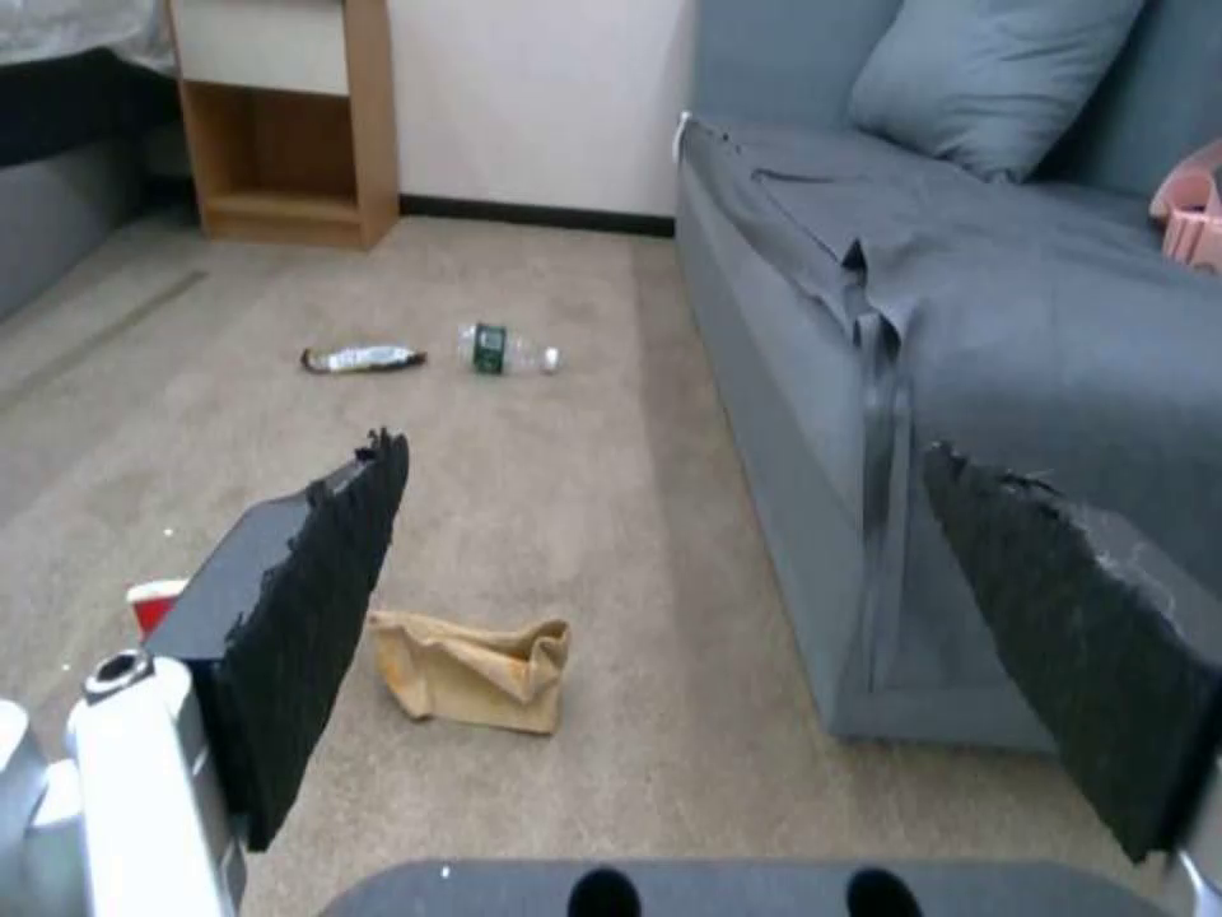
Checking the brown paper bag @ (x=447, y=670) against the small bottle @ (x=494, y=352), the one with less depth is the brown paper bag.
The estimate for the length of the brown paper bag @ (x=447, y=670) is 166 mm.
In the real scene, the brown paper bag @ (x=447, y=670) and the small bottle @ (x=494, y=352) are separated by 597 mm, point to point.
